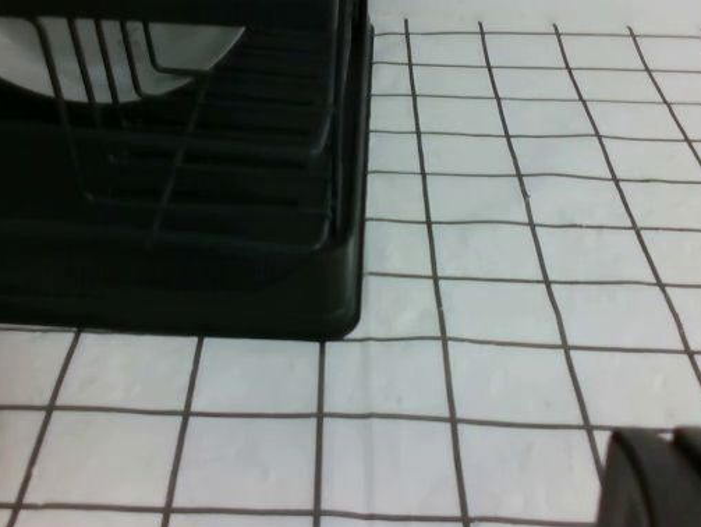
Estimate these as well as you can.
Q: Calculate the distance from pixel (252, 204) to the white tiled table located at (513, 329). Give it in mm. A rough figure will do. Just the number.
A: 130
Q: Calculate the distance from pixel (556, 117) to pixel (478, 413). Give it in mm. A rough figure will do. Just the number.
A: 239
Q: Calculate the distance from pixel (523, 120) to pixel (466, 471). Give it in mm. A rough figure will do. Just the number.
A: 259
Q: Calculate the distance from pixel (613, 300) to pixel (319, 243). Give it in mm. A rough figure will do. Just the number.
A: 146
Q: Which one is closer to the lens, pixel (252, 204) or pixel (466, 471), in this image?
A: pixel (466, 471)
